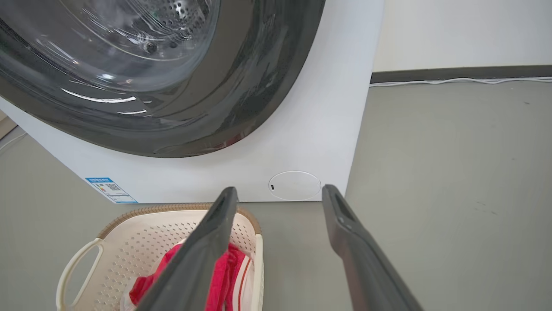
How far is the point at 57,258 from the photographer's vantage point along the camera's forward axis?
0.48m

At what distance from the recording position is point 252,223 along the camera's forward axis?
0.32 m

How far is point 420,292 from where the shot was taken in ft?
1.12
